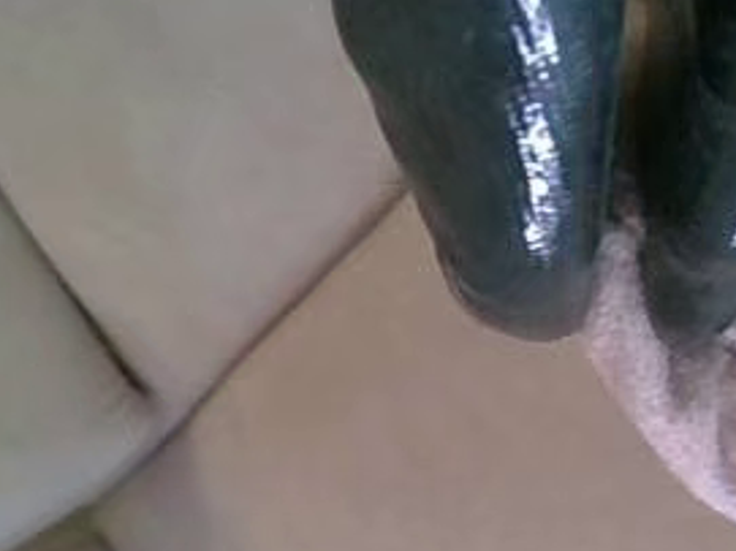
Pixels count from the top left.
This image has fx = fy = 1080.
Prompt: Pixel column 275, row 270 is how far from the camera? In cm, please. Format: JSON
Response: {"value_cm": 58.8}

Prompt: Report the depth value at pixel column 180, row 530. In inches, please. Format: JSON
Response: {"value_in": 34.9}

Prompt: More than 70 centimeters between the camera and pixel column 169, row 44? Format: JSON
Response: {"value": false}

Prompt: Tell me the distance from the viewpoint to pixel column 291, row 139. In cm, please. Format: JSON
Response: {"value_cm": 50.9}

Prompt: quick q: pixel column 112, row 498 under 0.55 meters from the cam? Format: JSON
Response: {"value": false}

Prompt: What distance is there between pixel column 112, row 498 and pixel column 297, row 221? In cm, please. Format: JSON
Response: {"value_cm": 52.7}

